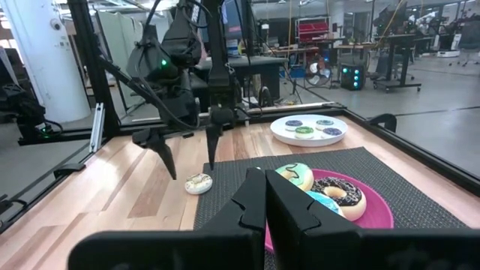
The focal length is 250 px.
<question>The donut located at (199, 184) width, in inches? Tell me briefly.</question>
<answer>Width-wise, the donut located at (199, 184) comes in at 2.0 inches.</answer>
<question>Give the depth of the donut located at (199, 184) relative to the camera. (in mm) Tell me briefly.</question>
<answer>Along the camera's viewing axis, the donut located at (199, 184) is 426 millimetres out.</answer>
